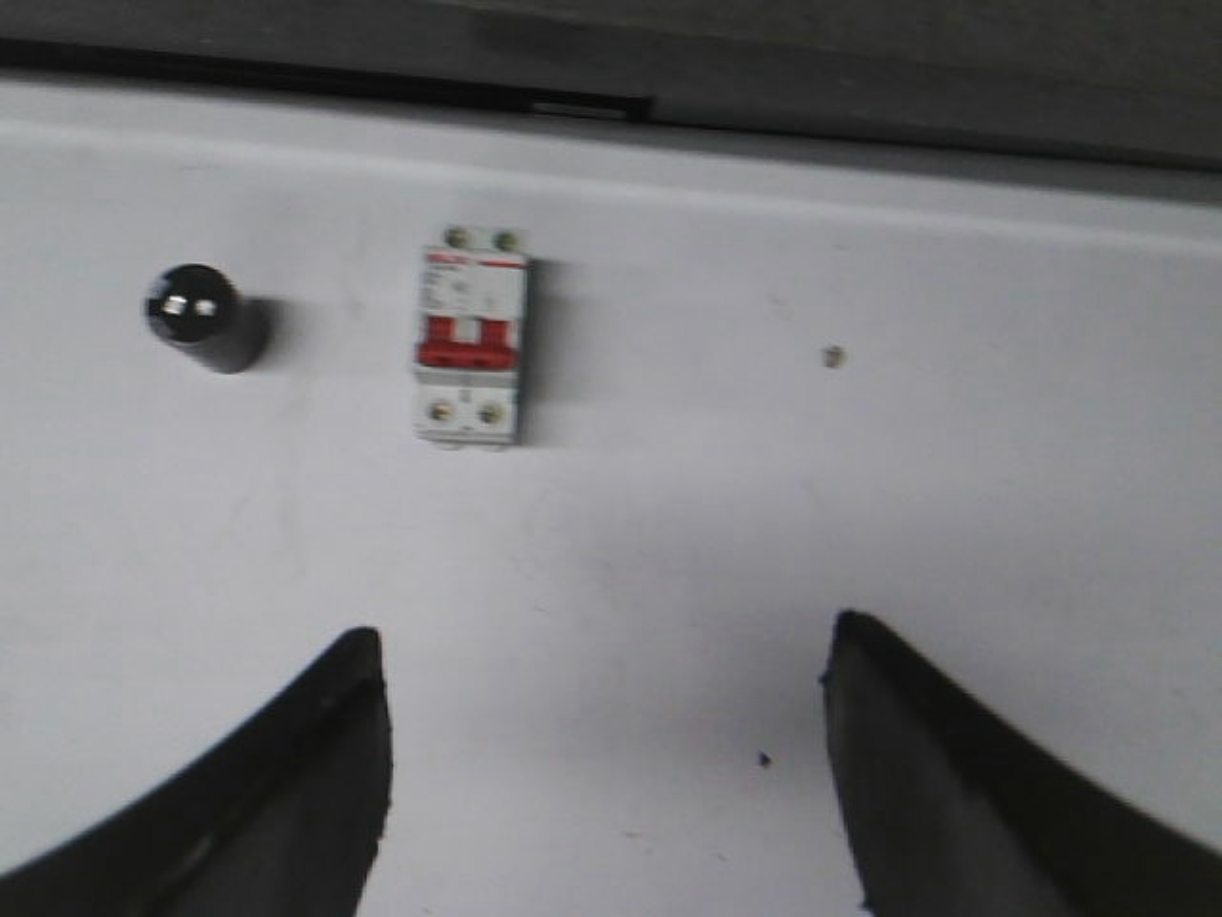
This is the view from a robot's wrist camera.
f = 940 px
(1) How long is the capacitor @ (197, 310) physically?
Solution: 4.8 cm
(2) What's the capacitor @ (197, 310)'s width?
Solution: 2.9 cm
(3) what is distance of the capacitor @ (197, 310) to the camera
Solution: 32.4 cm
